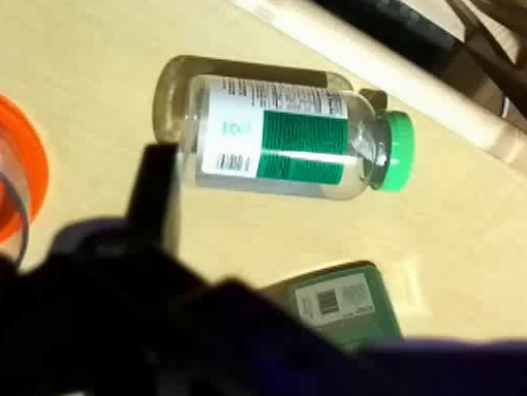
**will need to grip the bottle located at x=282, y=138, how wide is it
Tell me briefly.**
About 75 mm across.

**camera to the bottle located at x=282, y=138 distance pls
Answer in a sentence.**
Its depth is about 505 mm.

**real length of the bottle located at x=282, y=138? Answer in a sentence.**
That's around 161 mm.

